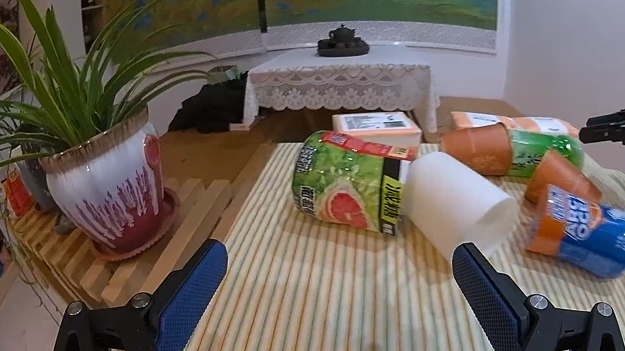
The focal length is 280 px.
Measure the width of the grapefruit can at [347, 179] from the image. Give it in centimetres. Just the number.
9.3
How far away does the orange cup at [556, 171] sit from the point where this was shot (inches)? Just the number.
9.0
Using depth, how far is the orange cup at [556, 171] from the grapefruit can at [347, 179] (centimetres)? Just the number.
22.5
